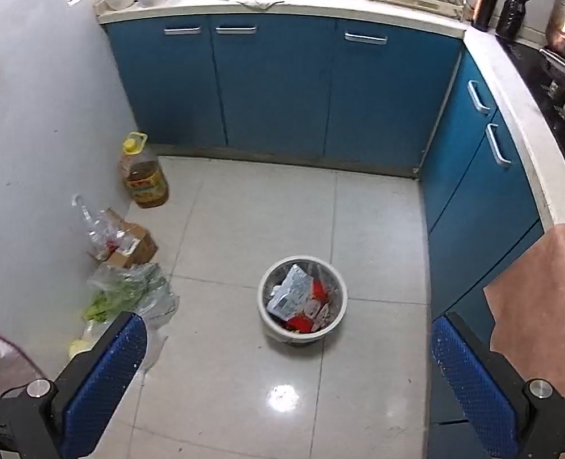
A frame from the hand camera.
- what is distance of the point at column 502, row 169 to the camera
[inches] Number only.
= 26.0
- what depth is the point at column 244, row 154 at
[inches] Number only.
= 59.5
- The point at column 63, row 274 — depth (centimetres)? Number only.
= 98.4
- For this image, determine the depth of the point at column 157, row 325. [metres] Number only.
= 1.118
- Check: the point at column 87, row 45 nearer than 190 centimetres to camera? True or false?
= true
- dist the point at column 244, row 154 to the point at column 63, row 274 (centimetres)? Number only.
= 91.1
